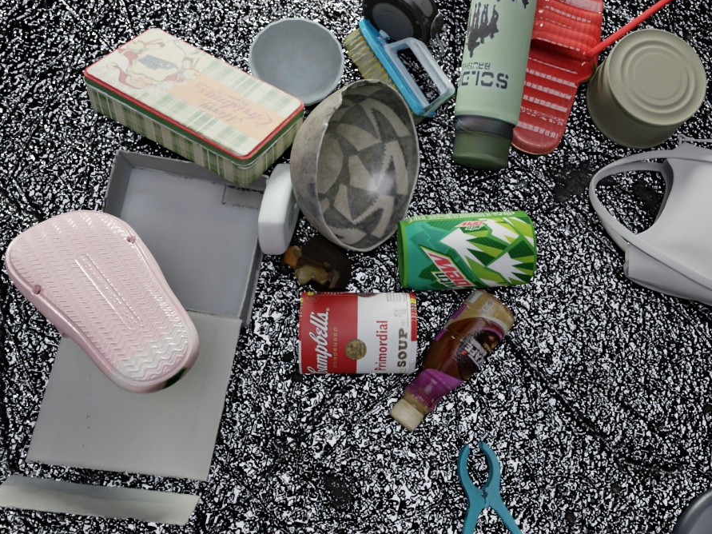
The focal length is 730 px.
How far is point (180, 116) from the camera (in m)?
0.758
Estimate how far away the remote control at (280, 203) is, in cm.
77.1
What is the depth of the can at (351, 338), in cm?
76.9
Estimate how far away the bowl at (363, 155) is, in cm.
78.5
